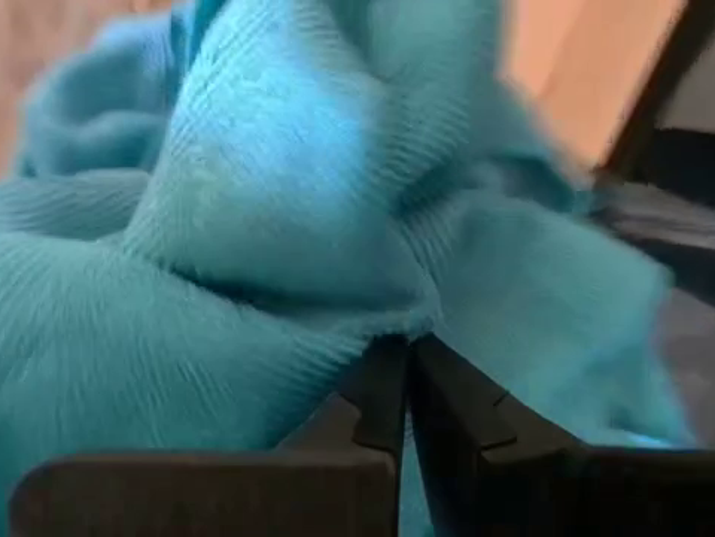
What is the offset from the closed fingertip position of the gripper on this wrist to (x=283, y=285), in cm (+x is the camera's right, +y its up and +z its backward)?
(-2.7, 1.7, 0.9)

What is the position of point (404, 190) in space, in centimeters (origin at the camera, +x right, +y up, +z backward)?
(1.0, 1.6, -10.2)

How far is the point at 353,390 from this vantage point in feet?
0.245

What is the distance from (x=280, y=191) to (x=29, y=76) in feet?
0.556

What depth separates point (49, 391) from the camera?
0.304ft

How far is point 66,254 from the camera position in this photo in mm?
100

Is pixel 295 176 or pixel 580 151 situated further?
pixel 580 151

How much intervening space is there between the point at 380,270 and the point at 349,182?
0.062ft

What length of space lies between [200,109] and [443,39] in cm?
5.4

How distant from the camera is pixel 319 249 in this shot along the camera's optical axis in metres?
0.097

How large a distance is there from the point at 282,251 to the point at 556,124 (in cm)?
20.9

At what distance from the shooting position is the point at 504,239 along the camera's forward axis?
0.383 ft

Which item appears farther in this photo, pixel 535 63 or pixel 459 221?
pixel 535 63

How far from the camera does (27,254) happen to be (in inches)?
3.86

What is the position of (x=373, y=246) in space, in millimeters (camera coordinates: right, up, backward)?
(3, 4, -98)

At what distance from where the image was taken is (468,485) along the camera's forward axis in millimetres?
63

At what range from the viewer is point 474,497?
0.060m

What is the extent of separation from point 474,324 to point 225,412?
2.30 inches

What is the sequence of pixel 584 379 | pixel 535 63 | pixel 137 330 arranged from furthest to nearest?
1. pixel 535 63
2. pixel 584 379
3. pixel 137 330

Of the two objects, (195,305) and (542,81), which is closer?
(195,305)

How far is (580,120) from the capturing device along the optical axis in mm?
255

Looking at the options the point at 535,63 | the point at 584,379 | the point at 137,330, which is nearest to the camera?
the point at 137,330

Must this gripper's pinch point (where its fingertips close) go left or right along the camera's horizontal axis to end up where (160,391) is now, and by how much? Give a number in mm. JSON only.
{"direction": "left", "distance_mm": 50}

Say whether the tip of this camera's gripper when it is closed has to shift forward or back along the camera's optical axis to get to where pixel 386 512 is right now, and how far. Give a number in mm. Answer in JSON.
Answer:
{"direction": "back", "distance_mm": 73}

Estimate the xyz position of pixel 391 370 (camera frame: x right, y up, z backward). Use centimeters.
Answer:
(0.6, -1.7, -8.2)

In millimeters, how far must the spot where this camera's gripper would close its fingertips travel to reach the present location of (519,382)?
28
